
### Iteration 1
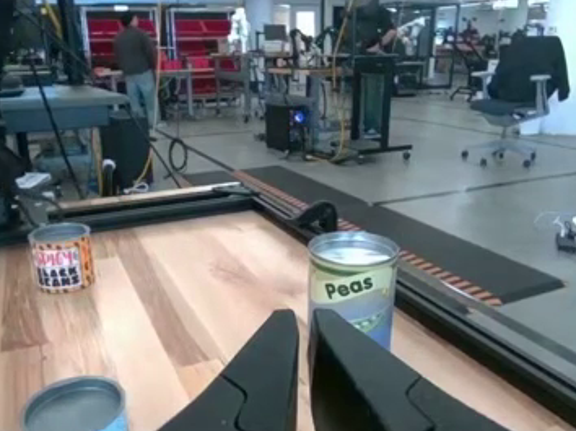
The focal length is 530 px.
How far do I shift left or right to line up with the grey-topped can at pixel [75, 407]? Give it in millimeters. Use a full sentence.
Compared with the fingertips, the grey-topped can at pixel [75, 407] sits off to the side by 133 millimetres left.

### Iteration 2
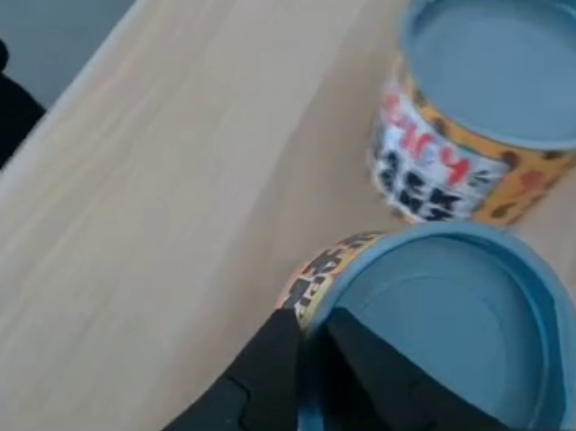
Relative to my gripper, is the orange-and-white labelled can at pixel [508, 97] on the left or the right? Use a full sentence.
Relative to the end effector, the orange-and-white labelled can at pixel [508, 97] falls on the right.
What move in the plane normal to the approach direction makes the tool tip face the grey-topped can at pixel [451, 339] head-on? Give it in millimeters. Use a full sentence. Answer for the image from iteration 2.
In the wrist camera view, aligning the jaws with the grey-topped can at pixel [451, 339] takes a move of 31 millimetres right and 3 millimetres down.
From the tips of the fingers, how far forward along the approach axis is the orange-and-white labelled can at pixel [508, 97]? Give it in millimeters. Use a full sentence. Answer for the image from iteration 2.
Projected onto the approach axis, the distance from the fingertips to the orange-and-white labelled can at pixel [508, 97] comes to 38 millimetres.
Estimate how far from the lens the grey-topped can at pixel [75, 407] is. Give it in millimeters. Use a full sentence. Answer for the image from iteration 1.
The grey-topped can at pixel [75, 407] is at a depth of 353 millimetres.
